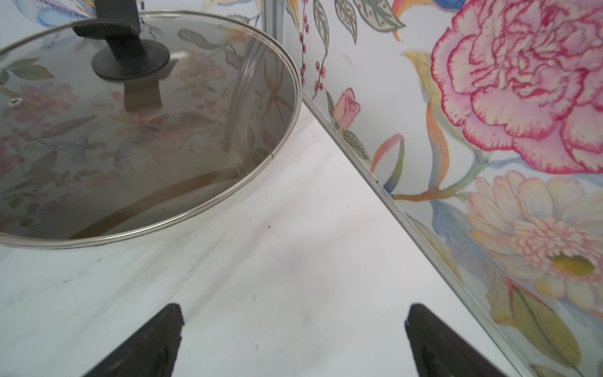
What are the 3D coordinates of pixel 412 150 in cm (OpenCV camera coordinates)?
(13.5, -4.4, 28.8)

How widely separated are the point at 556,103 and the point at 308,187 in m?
0.211

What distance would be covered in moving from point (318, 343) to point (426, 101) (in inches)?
9.67

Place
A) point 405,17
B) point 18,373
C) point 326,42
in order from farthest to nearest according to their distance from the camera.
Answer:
point 326,42, point 405,17, point 18,373

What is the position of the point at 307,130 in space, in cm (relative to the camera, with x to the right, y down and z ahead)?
(0.8, -7.9, 33.7)

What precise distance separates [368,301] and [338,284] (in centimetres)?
2.9

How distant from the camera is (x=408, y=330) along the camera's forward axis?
9.8 centimetres

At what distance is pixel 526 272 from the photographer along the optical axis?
221 millimetres

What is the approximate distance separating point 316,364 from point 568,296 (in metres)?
0.213

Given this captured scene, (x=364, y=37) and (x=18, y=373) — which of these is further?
(x=364, y=37)

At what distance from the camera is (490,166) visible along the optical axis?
219 millimetres

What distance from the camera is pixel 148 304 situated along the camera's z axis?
0.195 meters

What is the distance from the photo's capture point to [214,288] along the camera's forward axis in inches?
8.15

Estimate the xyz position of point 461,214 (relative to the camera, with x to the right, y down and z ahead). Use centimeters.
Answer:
(17.2, 2.6, 25.8)

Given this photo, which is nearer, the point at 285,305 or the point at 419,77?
the point at 285,305

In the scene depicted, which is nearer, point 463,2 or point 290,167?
point 463,2

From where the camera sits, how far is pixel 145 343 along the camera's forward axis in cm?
7.4

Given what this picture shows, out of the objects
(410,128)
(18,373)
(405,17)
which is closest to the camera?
(18,373)

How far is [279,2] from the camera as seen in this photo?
43.1 cm

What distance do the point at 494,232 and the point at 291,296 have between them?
20.6 centimetres

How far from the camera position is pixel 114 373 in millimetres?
60

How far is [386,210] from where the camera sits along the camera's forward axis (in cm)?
27.3

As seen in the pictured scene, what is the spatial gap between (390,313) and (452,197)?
0.450 ft
